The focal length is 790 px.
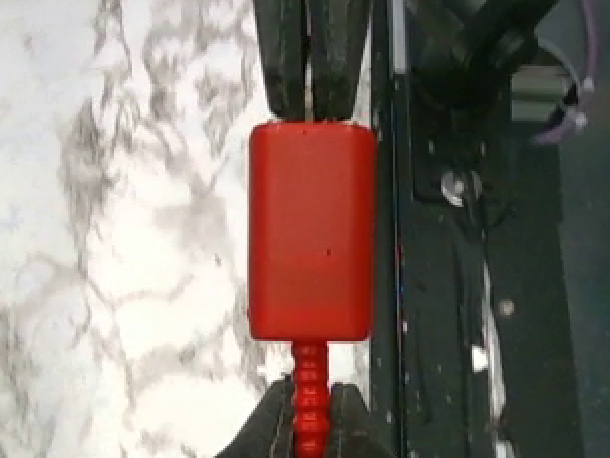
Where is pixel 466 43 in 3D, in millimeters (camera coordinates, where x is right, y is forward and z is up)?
(101, 498, 115)

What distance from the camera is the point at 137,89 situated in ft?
1.972

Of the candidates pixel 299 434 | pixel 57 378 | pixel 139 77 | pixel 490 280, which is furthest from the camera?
pixel 139 77

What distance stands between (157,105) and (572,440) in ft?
1.255

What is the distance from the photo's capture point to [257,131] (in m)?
0.111

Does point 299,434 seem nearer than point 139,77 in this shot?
Yes

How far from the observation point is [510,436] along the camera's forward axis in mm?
516

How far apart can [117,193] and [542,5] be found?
12.20 inches

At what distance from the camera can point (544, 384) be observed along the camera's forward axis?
53.3 centimetres

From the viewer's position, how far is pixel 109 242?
55.1 cm

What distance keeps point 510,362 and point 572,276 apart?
8.5 cm

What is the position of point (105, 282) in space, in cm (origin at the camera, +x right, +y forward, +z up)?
(-13.4, 53.9, -3.7)

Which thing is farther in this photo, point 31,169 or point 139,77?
point 139,77

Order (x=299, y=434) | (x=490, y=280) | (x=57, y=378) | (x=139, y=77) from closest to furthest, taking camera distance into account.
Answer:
(x=299, y=434) < (x=57, y=378) < (x=490, y=280) < (x=139, y=77)

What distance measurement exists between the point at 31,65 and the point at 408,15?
0.292 meters

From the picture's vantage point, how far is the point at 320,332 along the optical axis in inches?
4.19

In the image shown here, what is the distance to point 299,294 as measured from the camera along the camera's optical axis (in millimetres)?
107

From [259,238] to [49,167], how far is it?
0.494m

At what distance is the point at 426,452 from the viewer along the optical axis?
1.671ft

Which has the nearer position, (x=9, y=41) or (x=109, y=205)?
(x=109, y=205)

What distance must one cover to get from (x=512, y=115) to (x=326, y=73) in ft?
1.720

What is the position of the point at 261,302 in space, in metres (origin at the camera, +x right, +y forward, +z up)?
(-0.006, 0.108, -0.010)

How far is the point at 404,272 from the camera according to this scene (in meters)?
0.560
